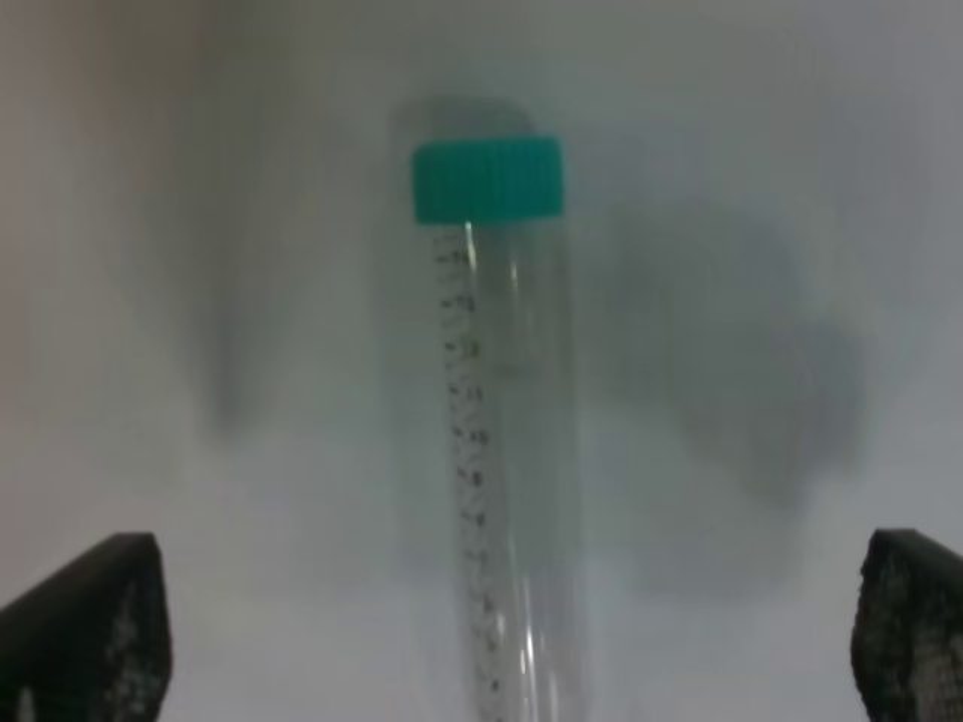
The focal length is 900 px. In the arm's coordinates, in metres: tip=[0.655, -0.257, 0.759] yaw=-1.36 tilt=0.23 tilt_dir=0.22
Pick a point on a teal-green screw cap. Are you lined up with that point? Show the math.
Teal-green screw cap: pixel (489, 181)
Spot straight below the gripper: (504, 499)
Offset right in the picture ≈ -0.002 m
Offset up in the picture ≈ 0.056 m
Picture right, in the arm's axes = (cos(yaw), sin(yaw)) = (cos(-1.36), sin(-1.36)) = (0.209, -0.978)
Picture up, in the arm's axes = (-sin(yaw), cos(yaw)) = (0.978, 0.209)
Move = offset right × picture right + offset up × picture up = -0.002 × (0.209, -0.978) + 0.056 × (0.978, 0.209) = (0.054, 0.014) m
Target = tip + move = (0.655, -0.257) + (0.054, 0.014) = (0.709, -0.243) m
Length of the move = √(0.054² + 0.014²) = 0.056 m
Lined up (within 0.02 m)? 0.056 ≥ 0.02, so no
